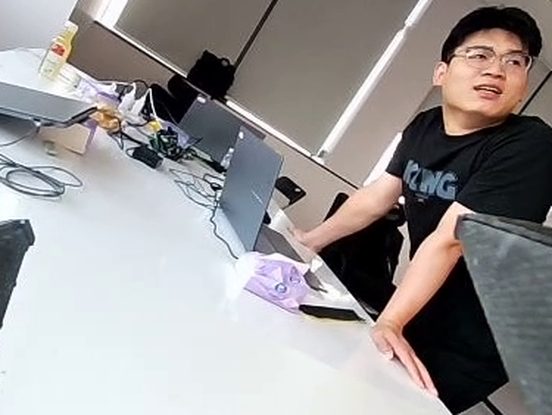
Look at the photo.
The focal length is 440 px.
1. Am I right that the spot at pixel 225,193 is closer to the camera than the spot at pixel 287,361, or not? Write 1 for yes and 0 for no.
0
2. Assess if the spot at pixel 458,47 is at a larger distance from the camera than the spot at pixel 118,190. Write 1 for yes and 0 for no.
1
3. Relative to the camera, is the spot at pixel 37,206 nearer than the spot at pixel 539,183? Write 1 for yes and 0 for no.
1
